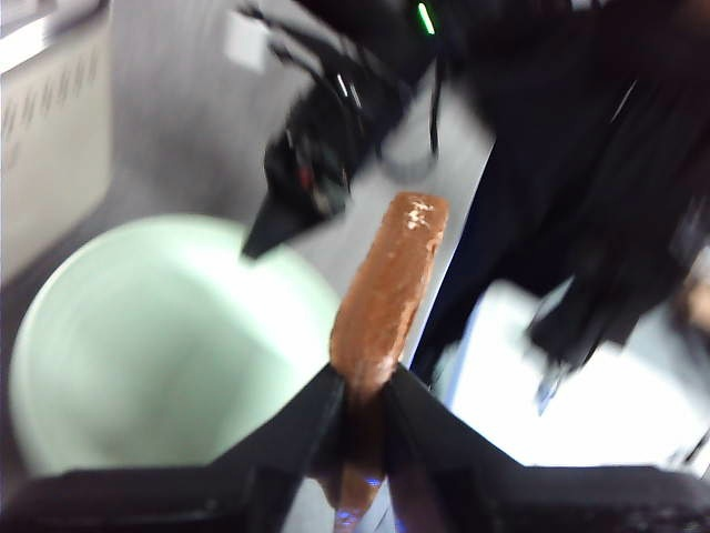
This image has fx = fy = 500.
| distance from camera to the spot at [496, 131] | 73 cm |
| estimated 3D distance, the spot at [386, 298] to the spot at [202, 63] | 57 cm |
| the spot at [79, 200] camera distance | 38 cm |
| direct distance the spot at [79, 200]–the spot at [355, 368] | 35 cm |
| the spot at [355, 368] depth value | 11 cm |
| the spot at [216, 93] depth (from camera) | 56 cm |
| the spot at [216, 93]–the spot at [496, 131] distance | 39 cm |
